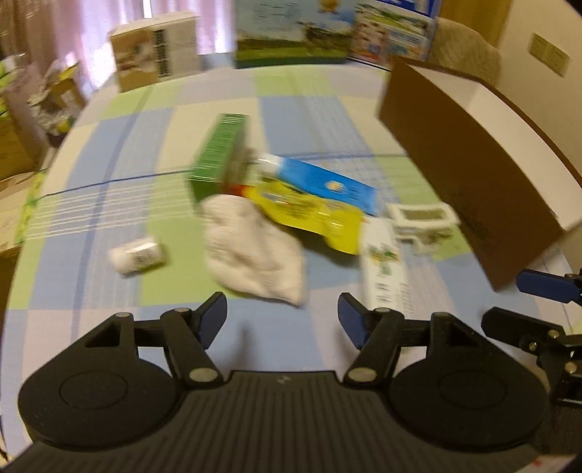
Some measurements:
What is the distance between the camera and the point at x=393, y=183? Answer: 31.6 cm
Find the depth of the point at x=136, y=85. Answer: 42.5 cm
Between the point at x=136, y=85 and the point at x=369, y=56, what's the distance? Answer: 54.0 cm
